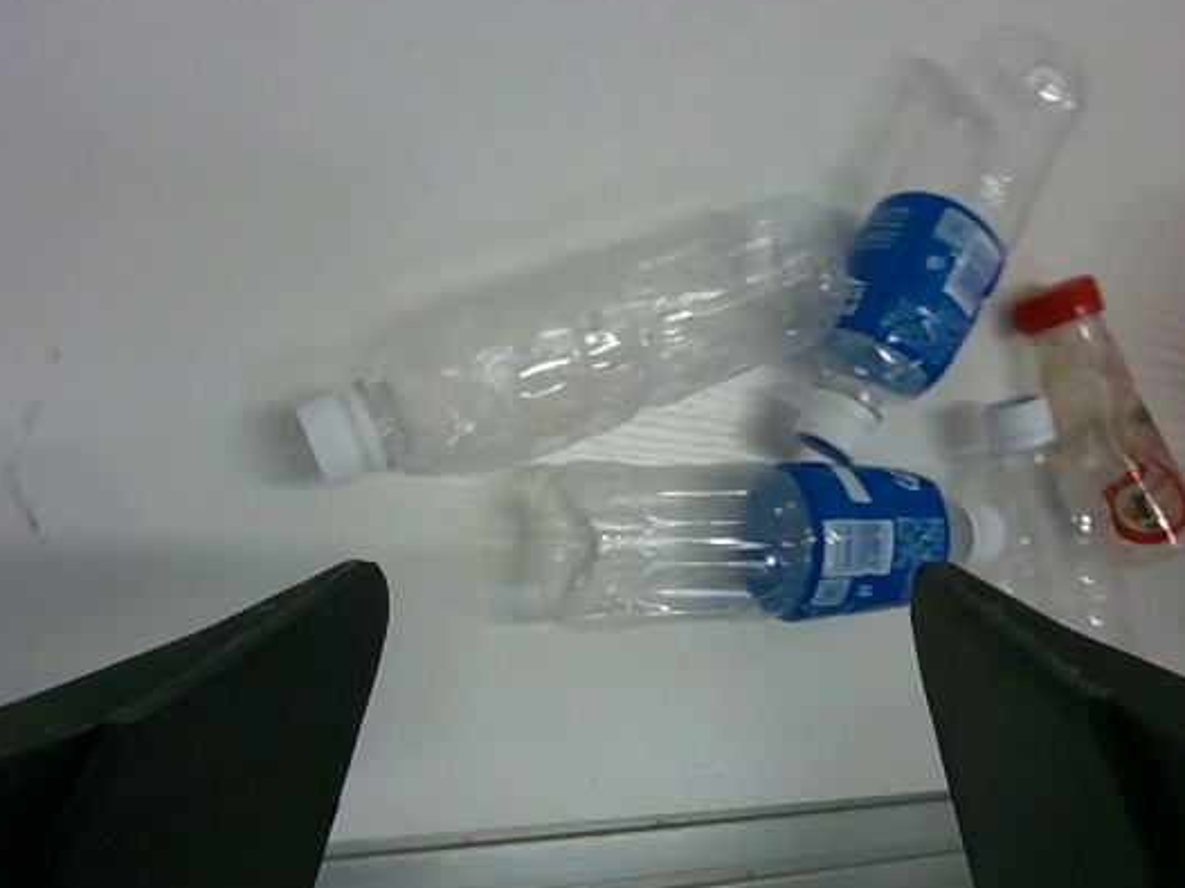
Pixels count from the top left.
More than 10 cm wide: is that true of the blue-labelled bottle @ (927, 257)?
no
Compute the depth of the blue-labelled bottle @ (927, 257) in camera coordinates. I need it in cm.
35.7 cm
